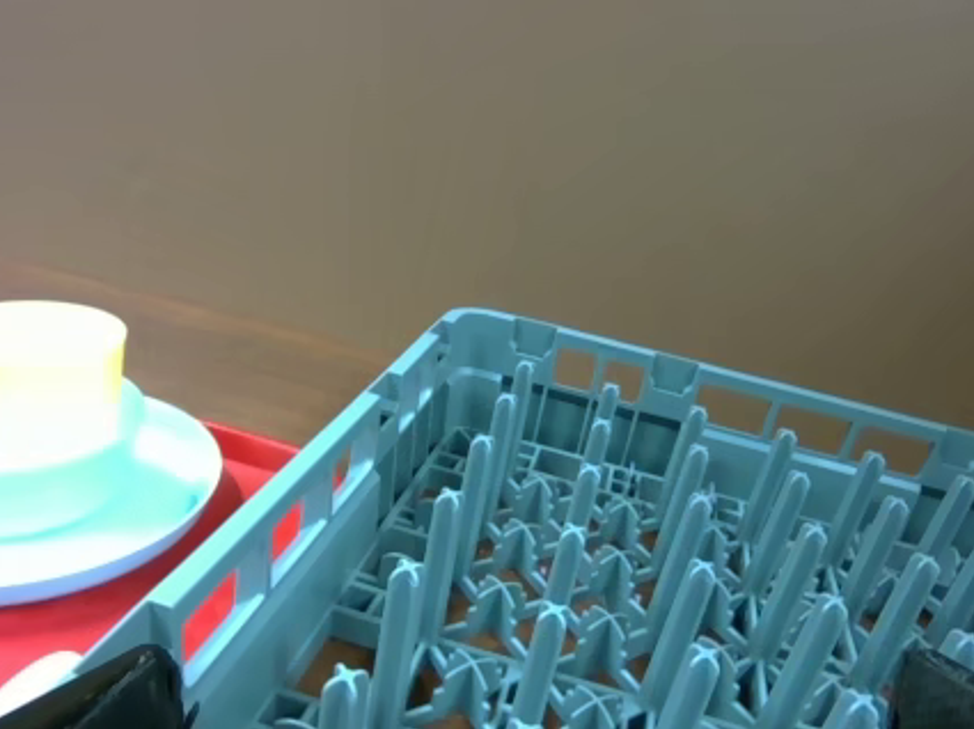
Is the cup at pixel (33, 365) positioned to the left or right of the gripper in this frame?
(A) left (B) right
A
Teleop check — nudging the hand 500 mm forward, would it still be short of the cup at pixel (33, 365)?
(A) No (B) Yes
A
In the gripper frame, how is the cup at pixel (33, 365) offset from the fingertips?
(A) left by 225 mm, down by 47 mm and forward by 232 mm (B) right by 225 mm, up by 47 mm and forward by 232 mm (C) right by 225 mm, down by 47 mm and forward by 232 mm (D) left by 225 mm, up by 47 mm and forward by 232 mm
A
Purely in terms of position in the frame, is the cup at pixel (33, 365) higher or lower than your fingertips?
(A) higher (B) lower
A
